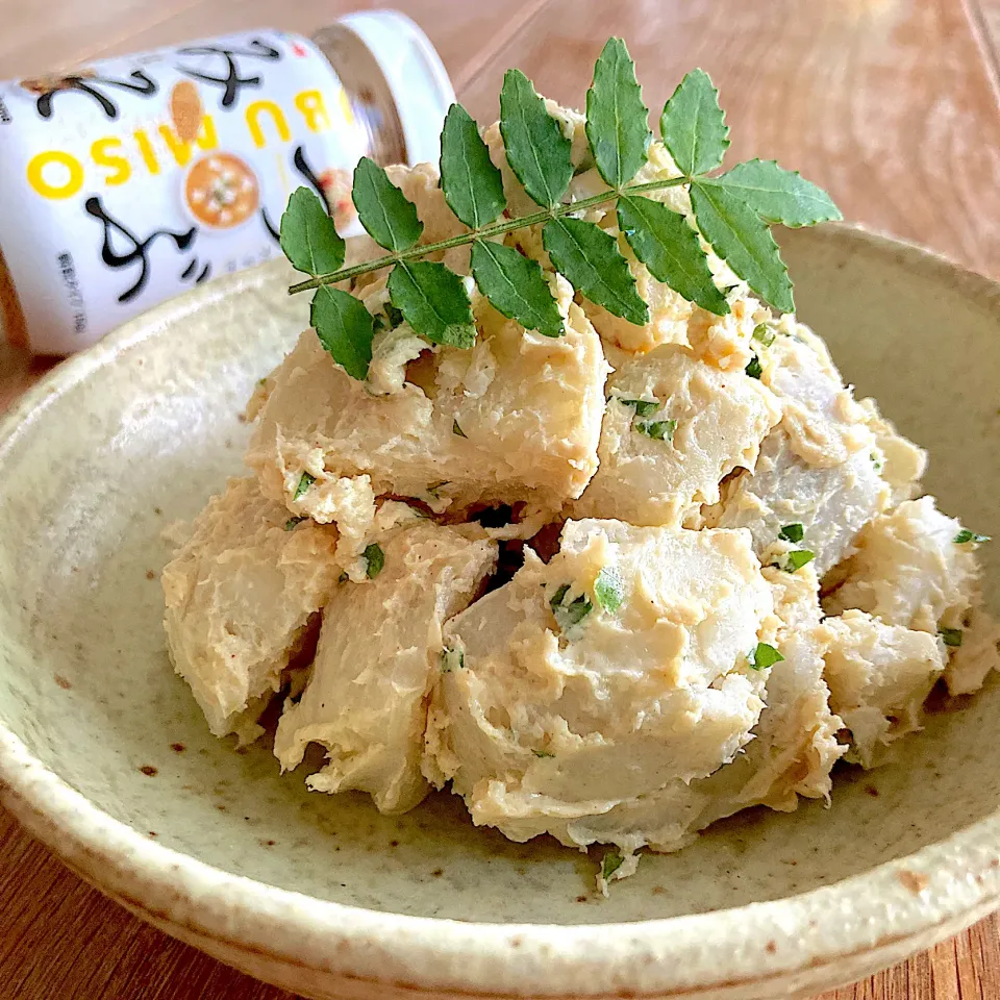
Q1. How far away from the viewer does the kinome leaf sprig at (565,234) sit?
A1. approx. 19.7cm

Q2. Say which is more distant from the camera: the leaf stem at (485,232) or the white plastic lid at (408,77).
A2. the white plastic lid

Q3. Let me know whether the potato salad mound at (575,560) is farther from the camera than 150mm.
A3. yes

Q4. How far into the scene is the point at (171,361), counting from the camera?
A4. approx. 26.0cm

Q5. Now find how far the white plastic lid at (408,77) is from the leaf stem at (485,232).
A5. approx. 12.9cm

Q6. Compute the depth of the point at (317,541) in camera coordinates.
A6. approx. 21.0cm

